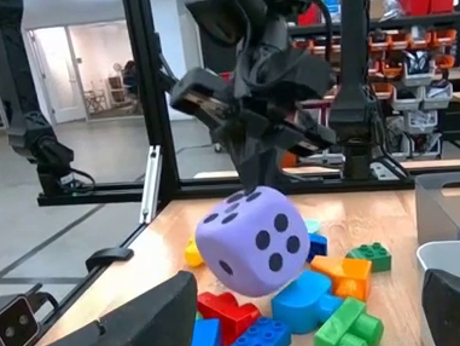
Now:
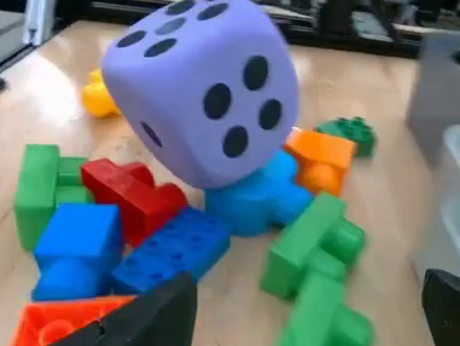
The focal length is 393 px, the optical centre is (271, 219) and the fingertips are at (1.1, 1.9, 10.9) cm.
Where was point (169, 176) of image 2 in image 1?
[245, 298]
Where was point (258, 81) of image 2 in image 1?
[283, 226]
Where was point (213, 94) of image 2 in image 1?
[259, 236]
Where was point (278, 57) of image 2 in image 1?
[292, 212]
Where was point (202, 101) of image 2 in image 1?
[254, 240]
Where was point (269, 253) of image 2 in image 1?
[314, 338]
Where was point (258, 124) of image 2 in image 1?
[287, 250]
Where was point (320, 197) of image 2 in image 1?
[347, 300]
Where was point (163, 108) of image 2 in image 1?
[233, 249]
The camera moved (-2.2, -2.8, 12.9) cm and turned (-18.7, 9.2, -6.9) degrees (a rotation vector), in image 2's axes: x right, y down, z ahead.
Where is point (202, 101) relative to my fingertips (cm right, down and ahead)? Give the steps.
In image 1: (254, 240)
Lens distortion: small
With the camera's turn undone = (254, 240) rotated by (18.7, -9.2, 6.9) degrees = (193, 102)
Disparity in x = 193 - 202 = -9 px, too small to triangulate
Estimated depth ~ 18.0 cm
Right of the camera = (x - centre x) * depth / focal length = (202 - 271) * 18.0 / 393 = -3.2 cm
Down from the camera = (y - centre y) * depth / focal length = (101 - 219) * 18.0 / 393 = -5.4 cm
From the fingertips = (right, down, depth) - fingertips = (-3.2, -5.4, 18.0) - (1.1, 1.9, 10.9) = (-4.3, -7.3, 7.1) cm
Between the fingers? no
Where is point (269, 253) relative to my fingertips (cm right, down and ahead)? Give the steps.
In image 1: (314, 338)
Lens distortion: small
With the camera's turn undone = (314, 338) rotated by (18.7, -9.2, 6.9) degrees = (243, 207)
Disparity in y = 207 - 253 = -46 px
Pixels from centre = 207 - 219 = -12 px
Depth = (focal length * move down - pixels from centre * move ahead) / disparity = (393 * (-2.8) - (-12) * 12.9) / (-46) = (-1100.4 - (-154.8)) / (-46) = -945.6 / (-46) = 20.6 cm
Right of the camera = (x - centre x) * depth / focal length = (269 - 271) * 20.6 / 393 = -0.1 cm
Down from the camera = (y - centre y) * depth / focal length = (253 - 219) * 20.6 / 393 = 1.8 cm
From the fingertips = (right, down, depth) - fingertips = (-0.1, 1.8, 20.6) - (1.1, 1.9, 10.9) = (-1.2, -0.1, 9.7) cm
Between the fingers? no
